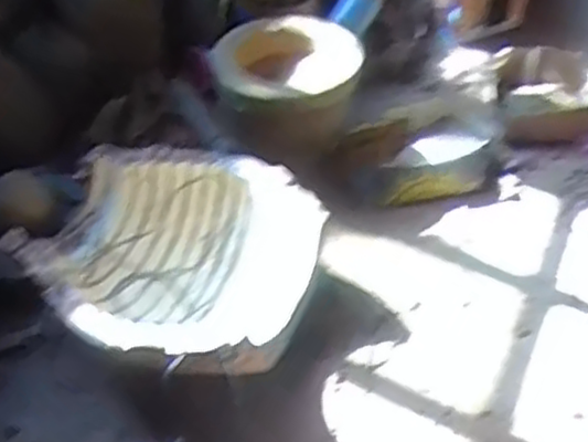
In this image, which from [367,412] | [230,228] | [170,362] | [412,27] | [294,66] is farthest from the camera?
[412,27]

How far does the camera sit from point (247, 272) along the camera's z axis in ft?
3.576

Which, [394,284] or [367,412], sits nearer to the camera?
[367,412]

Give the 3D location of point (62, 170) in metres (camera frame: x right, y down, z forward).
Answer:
(-0.348, -0.075, 1.243)

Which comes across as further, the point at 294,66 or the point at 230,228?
the point at 294,66

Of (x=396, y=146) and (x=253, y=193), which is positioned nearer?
(x=253, y=193)

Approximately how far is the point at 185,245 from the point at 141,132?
0.305 meters

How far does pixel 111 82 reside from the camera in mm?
1298

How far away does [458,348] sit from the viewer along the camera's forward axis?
3.517 feet

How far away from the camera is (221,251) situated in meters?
1.116

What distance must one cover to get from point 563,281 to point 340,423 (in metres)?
0.383

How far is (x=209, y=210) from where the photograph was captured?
111.7cm

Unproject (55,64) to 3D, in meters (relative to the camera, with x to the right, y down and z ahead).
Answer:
(-0.355, -0.232, 1.231)

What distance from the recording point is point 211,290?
110.8 centimetres

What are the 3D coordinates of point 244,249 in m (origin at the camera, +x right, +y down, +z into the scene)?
(-0.067, 0.038, 1.104)

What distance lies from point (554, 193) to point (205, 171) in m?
0.531

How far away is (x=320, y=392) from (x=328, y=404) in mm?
18

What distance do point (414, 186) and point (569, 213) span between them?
232 millimetres

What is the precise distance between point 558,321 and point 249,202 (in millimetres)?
438

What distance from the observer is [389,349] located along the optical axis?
3.522 feet

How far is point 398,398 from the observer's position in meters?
1.014

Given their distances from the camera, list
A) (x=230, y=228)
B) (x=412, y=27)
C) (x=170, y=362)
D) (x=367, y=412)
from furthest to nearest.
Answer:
(x=412, y=27) → (x=230, y=228) → (x=367, y=412) → (x=170, y=362)

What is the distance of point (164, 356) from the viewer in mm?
897
